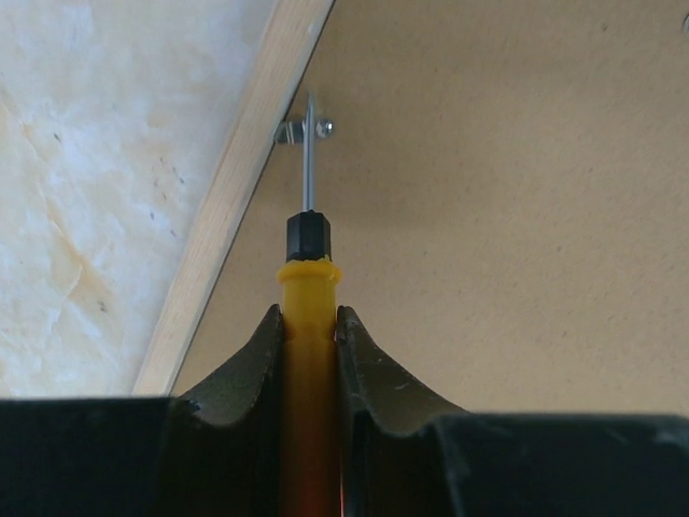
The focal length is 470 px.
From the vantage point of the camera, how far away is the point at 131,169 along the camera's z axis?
19.7 cm

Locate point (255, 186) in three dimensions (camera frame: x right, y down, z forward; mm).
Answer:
(-34, -28, 178)

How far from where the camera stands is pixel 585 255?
163mm

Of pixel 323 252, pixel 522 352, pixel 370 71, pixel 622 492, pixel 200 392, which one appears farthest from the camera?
pixel 522 352

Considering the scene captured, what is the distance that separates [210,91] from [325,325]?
10.8cm

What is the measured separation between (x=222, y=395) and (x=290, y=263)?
0.054m

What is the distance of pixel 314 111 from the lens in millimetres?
162

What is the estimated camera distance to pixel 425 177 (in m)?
0.163

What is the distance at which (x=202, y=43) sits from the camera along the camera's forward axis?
0.557 feet

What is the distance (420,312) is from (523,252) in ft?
0.146

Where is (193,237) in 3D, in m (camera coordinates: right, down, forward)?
(-0.061, -0.008, 0.183)

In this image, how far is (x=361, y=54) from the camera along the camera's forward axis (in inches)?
5.94

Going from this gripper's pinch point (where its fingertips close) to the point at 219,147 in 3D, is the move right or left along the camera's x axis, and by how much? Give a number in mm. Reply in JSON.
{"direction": "left", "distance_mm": 41}

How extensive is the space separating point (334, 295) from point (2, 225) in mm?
200

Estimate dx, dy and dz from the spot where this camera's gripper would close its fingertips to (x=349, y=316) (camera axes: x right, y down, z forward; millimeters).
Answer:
(11, -3, -13)

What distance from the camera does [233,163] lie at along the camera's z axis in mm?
166

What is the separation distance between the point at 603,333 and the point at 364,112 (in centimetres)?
11.6

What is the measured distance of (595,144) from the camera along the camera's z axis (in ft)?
0.487

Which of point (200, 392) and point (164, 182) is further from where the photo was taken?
point (164, 182)

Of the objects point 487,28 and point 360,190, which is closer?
point 487,28

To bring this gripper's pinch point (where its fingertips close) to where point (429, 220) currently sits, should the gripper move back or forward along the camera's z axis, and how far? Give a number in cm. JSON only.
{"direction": "forward", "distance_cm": 2.0}

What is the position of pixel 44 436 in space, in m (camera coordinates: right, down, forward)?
(-0.021, 0.013, 0.031)

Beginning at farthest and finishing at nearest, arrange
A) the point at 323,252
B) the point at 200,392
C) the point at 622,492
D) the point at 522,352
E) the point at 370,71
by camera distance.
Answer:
the point at 522,352, the point at 370,71, the point at 323,252, the point at 200,392, the point at 622,492

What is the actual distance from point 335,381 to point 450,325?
0.080 meters

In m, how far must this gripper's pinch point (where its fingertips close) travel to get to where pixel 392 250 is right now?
0.045

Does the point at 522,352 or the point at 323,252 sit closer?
the point at 323,252

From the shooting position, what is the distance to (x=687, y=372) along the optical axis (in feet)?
0.565
